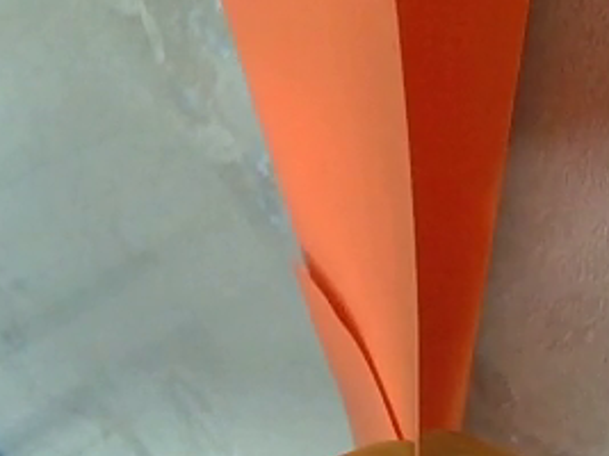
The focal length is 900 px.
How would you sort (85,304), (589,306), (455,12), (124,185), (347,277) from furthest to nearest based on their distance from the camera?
1. (85,304)
2. (124,185)
3. (347,277)
4. (589,306)
5. (455,12)

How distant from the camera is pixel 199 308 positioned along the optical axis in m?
0.253

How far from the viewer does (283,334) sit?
0.717ft

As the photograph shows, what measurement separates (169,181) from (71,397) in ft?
0.719

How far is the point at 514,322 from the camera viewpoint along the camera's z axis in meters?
0.148

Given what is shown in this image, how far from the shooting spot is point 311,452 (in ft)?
0.781

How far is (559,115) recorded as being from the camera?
0.119 metres

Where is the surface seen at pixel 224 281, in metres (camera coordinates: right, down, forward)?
(-0.019, 0.013, 0.232)

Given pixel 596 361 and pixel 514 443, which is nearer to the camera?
pixel 596 361

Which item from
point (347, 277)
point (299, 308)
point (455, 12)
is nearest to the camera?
point (455, 12)

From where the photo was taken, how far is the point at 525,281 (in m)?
0.141

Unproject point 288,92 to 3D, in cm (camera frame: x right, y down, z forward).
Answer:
(-0.2, -2.3, 15.2)

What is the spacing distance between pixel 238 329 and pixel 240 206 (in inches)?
1.80

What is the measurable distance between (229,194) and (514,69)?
4.06 inches

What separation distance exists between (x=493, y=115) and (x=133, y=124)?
0.133 metres

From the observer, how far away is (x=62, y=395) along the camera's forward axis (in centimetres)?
43.3

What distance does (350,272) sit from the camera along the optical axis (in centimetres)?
15.0

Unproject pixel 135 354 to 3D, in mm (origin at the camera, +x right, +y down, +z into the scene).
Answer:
(-56, 42, 317)

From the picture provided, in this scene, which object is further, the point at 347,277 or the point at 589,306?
the point at 347,277

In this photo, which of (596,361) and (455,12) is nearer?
(455,12)

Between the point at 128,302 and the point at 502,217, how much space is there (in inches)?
7.21

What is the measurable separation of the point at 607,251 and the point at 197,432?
20.7 cm

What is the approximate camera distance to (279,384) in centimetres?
23.3
